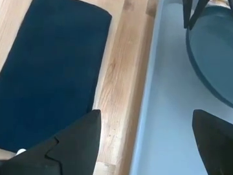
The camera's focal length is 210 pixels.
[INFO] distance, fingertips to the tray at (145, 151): 209 mm.
